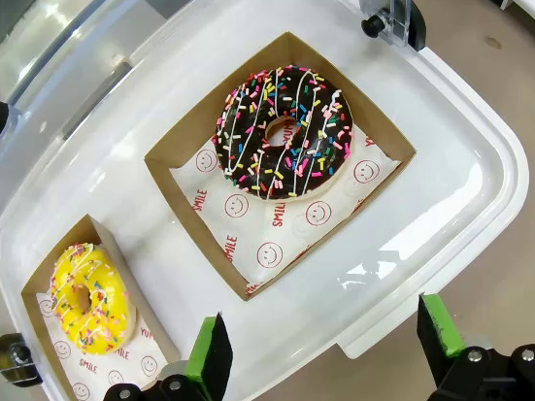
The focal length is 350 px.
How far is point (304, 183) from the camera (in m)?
0.21
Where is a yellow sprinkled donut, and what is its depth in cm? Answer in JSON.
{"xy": [95, 313], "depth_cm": 22.6}
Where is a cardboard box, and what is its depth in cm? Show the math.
Location: (194, 129)
Endpoints: (189, 235), (357, 89)
Span in pixels = sqrt((357 - 189)^2 + (235 - 89)^2) = 223 px
Physical span: about 14.9 cm
Depth = focal length * physical span / span in pixels = 350 * 14.9 / 223 = 23.4 cm
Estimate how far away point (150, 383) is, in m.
0.24
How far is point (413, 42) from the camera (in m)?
0.22
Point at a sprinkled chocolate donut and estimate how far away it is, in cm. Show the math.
Location: (265, 170)
Endpoints: (218, 151), (349, 114)
Span in pixels = sqrt((349 - 218)^2 + (151 - 114)^2) = 136 px
Physical span: about 8.8 cm
Depth = focal length * physical span / span in pixels = 350 * 8.8 / 136 = 22.6 cm
